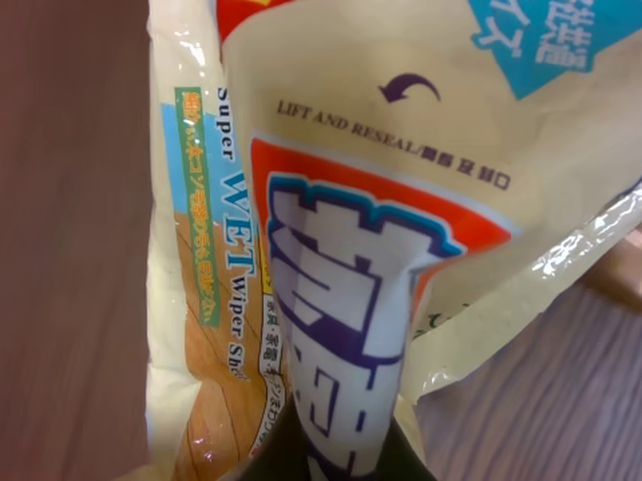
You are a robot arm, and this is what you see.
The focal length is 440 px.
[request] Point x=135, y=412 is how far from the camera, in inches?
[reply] 10.2
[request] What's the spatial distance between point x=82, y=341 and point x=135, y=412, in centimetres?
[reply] 5.3
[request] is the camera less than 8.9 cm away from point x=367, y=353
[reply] Yep
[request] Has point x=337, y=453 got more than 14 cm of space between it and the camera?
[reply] Nope
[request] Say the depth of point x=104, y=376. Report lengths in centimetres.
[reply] 26.1
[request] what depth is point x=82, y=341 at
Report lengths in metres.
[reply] 0.263
